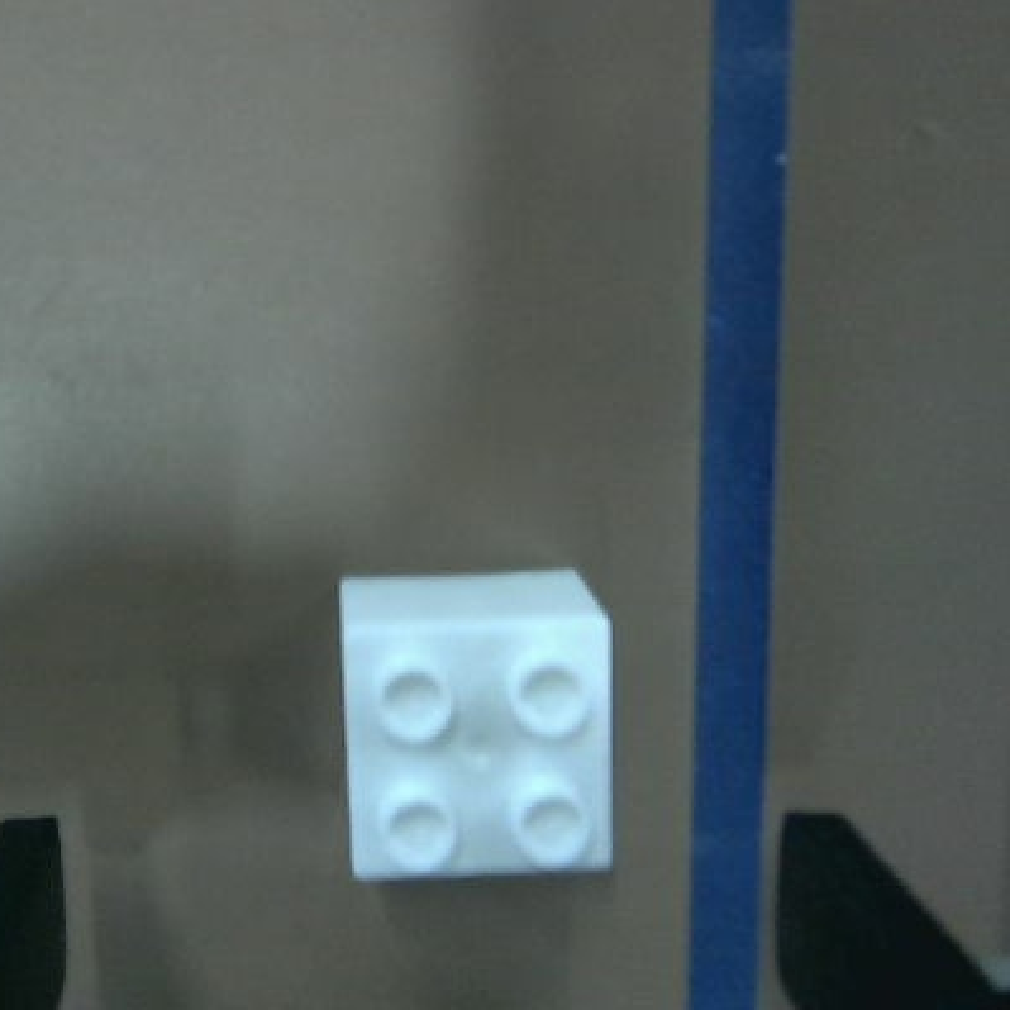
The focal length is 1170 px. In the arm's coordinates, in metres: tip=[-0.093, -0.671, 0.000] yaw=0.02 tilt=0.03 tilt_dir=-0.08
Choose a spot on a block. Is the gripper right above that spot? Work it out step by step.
Block: at (479, 727)
Going straight down, the gripper lands at: (426, 828)
Error right in the picture ≈ 0.005 m
Error up in the picture ≈ 0.017 m
Picture right, in the arm's axes = (cos(yaw), sin(yaw)) = (cos(0.02), sin(0.02)) = (1.000, 0.020)
Picture up, in the arm's axes = (-sin(yaw), cos(yaw)) = (-0.020, 1.000)
Move = error right × picture right + error up × picture up = 0.005 × (1.000, 0.020) + 0.017 × (-0.020, 1.000) = (0.005, 0.017) m
New position = tip + move = (-0.093, -0.671) + (0.005, 0.017) = (-0.088, -0.654) m
Length of the move = √(0.005² + 0.017²) = 0.018 m
Lined up (within 0.02 m)? 0.018 < 0.02, so yes
